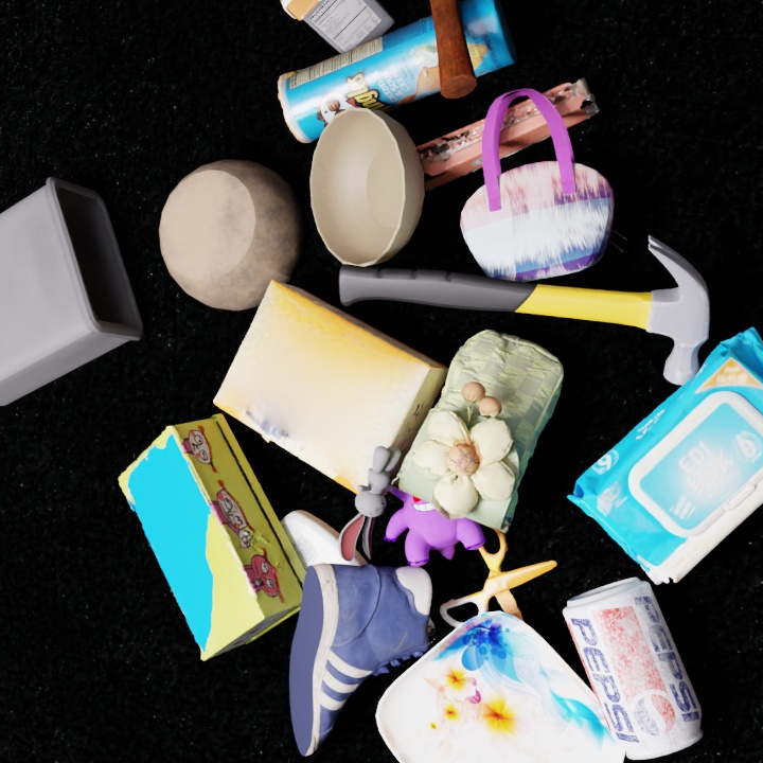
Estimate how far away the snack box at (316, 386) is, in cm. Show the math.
Opposite edges: (240, 343), (414, 437)
True size: about 19.6 cm
Apparent size = sqrt((414 - 240)^2 + (437 - 343)^2) = 198 px
Focal length: about 970 px
Distance from the camera = focal length * true size / apparent size = 970 * 19.6 / 198 = 96.0 cm
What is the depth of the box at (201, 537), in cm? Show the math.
Opposite edges: (167, 426), (265, 633)
True size: about 23.5 cm
Apparent size = sqrt((265 - 167)^2 + (633 - 426)^2) = 229 px
Distance from the camera = focal length * true size / apparent size = 970 * 23.5 / 229 = 99.5 cm
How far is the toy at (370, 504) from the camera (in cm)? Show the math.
Opposite edges: (385, 447), (349, 562)
True size: about 11.3 cm
Apparent size = sqrt((385 - 349)^2 + (562 - 447)^2) = 121 px
Distance from the camera = focal length * true size / apparent size = 970 * 11.3 / 121 = 90.6 cm
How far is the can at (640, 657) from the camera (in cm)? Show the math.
Opposite edges: (601, 586), (669, 755)
True size: about 15.6 cm
Apparent size = sqrt((669 - 601)^2 + (755 - 586)^2) = 182 px
Distance from the camera = focal length * true size / apparent size = 970 * 15.6 / 182 = 83.1 cm
